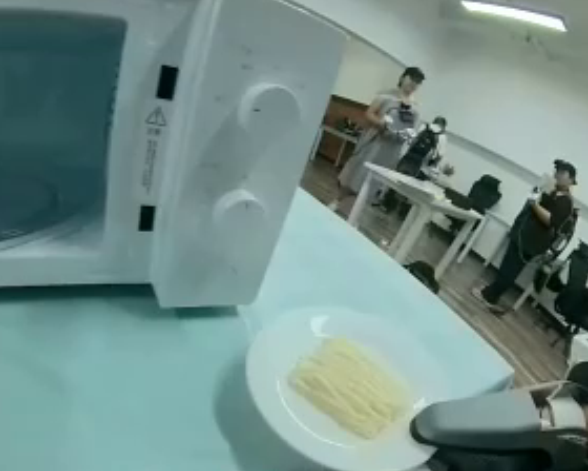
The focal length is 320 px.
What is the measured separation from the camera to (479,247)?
15.135 feet

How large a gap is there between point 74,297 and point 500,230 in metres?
5.222

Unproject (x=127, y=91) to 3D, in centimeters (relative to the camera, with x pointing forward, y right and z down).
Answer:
(20.0, -10.9, -10.4)

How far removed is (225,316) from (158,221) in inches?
4.72

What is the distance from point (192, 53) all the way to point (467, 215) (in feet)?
8.138

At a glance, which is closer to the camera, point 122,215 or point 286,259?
point 122,215

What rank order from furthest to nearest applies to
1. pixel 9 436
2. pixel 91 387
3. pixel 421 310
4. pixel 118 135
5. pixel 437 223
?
pixel 437 223 > pixel 421 310 > pixel 118 135 > pixel 91 387 > pixel 9 436

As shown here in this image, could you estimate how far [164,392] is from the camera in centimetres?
20.1

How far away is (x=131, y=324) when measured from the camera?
248mm

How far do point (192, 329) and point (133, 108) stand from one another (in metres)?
0.191

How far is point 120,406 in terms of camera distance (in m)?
0.174

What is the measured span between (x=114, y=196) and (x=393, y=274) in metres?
0.489

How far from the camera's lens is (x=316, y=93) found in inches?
9.11

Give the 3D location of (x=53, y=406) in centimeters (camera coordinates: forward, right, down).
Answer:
(15.0, -15.9, 10.6)

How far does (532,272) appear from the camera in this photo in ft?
12.816

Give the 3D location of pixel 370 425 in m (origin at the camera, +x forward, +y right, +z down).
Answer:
(0.186, 0.056, 0.123)

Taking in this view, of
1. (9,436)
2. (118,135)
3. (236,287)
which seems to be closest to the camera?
(9,436)

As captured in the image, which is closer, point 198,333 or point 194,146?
point 194,146

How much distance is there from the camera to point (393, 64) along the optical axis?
513.1 cm

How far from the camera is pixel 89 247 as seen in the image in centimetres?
24.5

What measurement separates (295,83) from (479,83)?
5697 mm

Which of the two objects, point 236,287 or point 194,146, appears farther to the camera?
point 236,287

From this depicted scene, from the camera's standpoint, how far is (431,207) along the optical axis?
1955mm
